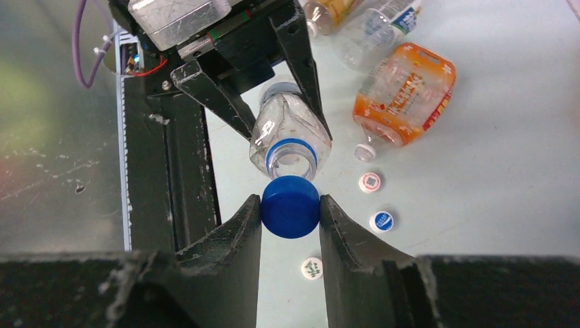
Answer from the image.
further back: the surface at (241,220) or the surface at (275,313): surface at (275,313)
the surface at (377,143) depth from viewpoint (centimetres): 45
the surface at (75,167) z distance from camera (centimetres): 43
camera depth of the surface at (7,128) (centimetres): 45
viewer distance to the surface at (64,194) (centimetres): 42
